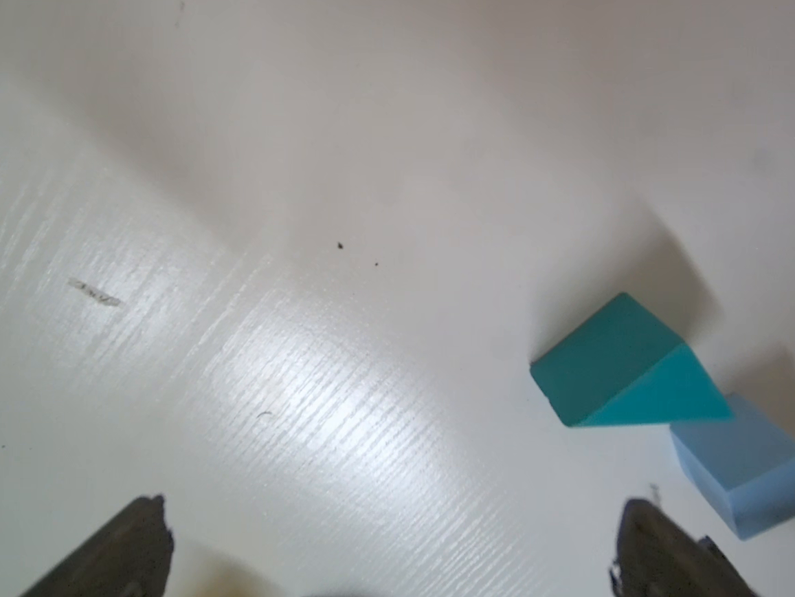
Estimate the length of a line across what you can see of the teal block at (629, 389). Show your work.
Real size ~ 3.6 cm
Edge pixels: (584, 426), (687, 344)
Size in the image = sqrt((687 - 584)**2 + (426 - 344)**2) = 132 px
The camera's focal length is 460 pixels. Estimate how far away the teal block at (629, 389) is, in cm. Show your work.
Distance from the camera = focal length * real size / size in the image = 460 * 3.6 / 132 = 12.5 cm
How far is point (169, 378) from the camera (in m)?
0.145
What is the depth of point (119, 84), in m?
0.113
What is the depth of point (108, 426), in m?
0.148
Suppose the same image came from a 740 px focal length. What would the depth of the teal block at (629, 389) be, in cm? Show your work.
Distance from the camera = focal length * real size / size in the image = 740 * 3.6 / 132 = 20.2 cm
